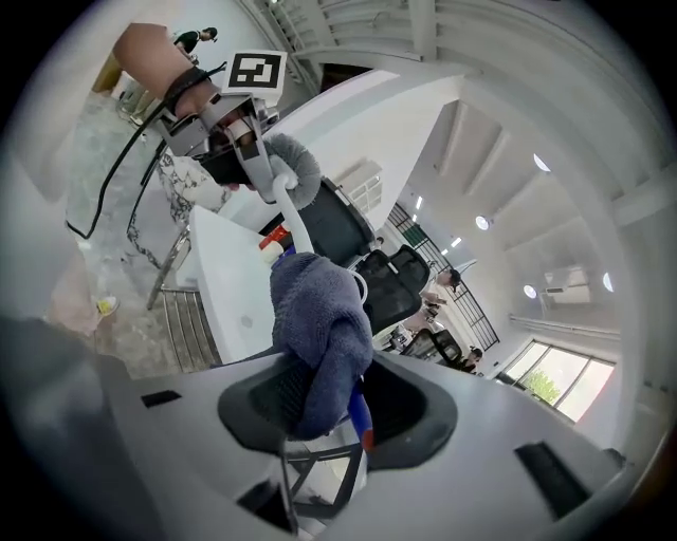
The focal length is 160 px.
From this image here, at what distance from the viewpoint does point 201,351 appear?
0.732 m

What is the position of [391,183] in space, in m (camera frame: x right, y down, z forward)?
(0.963, -1.623, 2.655)

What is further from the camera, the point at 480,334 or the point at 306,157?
the point at 480,334

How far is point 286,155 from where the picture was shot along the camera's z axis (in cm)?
16.5

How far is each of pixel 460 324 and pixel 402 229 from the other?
12.673ft

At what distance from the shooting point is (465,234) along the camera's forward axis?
4.631 metres

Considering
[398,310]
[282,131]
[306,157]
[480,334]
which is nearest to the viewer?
[306,157]

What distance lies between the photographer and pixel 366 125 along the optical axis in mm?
738

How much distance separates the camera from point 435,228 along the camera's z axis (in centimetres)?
513.9

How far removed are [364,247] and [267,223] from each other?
2.194 ft

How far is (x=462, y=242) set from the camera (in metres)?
4.764

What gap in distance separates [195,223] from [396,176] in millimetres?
3018

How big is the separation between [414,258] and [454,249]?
5550 mm

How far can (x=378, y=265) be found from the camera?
98.4cm

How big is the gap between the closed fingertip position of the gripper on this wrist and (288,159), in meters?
0.206

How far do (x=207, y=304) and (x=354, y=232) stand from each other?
2.572ft

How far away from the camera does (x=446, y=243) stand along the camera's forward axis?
16.605 ft

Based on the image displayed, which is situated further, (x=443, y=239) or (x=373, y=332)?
(x=443, y=239)

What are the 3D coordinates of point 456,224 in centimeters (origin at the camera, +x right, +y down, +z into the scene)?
(404.7, -162.2, 471.4)

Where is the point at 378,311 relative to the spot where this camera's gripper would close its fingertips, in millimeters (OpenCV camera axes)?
(227, 175, 778)

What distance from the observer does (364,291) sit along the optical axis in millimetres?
688

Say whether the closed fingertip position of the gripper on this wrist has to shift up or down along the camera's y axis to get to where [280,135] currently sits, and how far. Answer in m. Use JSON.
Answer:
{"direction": "up", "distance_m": 0.223}

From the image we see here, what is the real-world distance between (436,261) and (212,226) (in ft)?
20.344

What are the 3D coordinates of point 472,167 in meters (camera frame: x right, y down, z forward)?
(4.124, -3.234, 3.594)

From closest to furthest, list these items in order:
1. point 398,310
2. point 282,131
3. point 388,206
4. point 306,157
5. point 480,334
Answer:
1. point 306,157
2. point 398,310
3. point 282,131
4. point 388,206
5. point 480,334

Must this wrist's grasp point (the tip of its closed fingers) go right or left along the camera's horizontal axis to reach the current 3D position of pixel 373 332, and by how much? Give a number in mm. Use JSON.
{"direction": "right", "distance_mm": 208}
